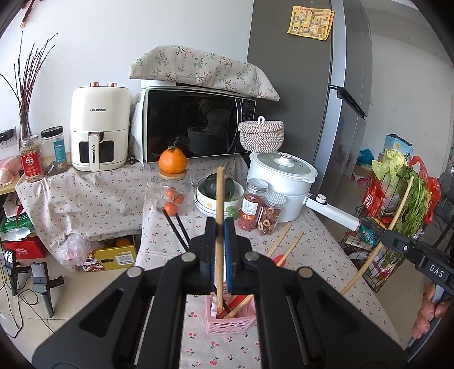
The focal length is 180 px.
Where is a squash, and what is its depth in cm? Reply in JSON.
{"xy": [172, 160], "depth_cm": 45.9}
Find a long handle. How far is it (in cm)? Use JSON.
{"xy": [93, 137], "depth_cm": 40.4}
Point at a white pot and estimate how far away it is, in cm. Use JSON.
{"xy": [289, 176], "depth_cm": 45.0}
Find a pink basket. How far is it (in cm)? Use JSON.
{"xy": [245, 318], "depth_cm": 18.0}
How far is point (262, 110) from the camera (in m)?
0.88
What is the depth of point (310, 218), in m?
0.57
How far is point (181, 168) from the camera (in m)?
0.48
